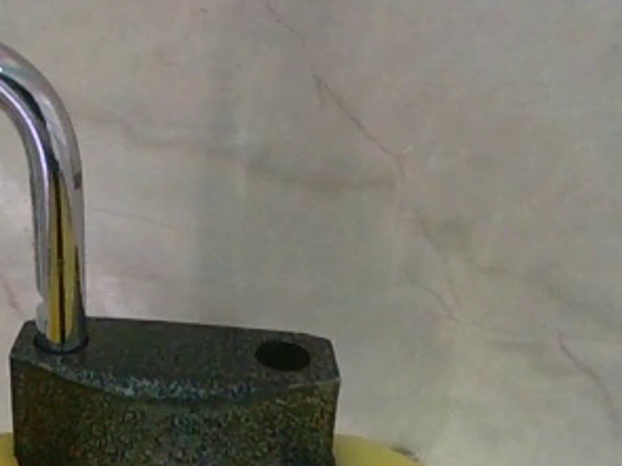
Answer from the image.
Operator: Could you estimate how far the spot at pixel column 165, row 408 is from the camera? Tell me briefly.
Robot: About 0.075 meters.
Operator: The spot at pixel column 121, row 462 vs the spot at pixel column 138, row 266, which is nearer the lens? Tell me briefly.
Robot: The spot at pixel column 121, row 462 is closest.
Operator: What depth would a depth sensor at the camera report for the spot at pixel column 391, row 420? Tell me briefly.
Robot: Around 0.120 meters.
